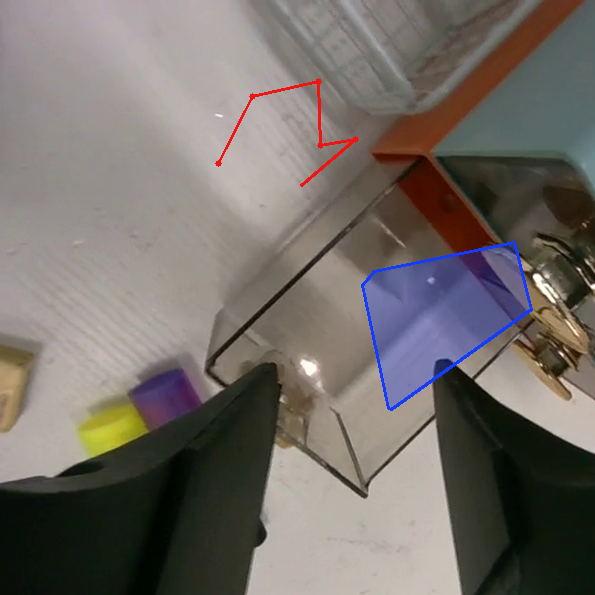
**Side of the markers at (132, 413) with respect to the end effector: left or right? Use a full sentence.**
Measured against the claw, the markers at (132, 413) lies left.

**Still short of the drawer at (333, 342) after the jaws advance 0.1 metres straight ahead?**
No

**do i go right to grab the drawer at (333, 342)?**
No

